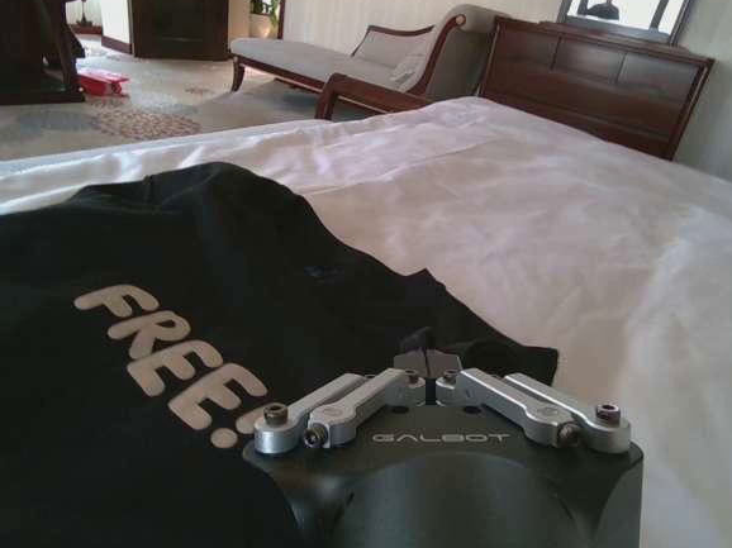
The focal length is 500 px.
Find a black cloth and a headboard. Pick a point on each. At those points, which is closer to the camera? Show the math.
Black cloth: pixel (105, 470), depth ≈ 25.7 cm
Headboard: pixel (623, 90), depth ≈ 257.4 cm
Compare the depths: 25.7 < 257.4
Closer to the camera: black cloth
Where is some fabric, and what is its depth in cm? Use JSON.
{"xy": [660, 271], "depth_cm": 60.2}
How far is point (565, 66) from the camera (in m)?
2.70
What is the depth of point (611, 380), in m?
0.41
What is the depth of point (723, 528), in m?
0.30
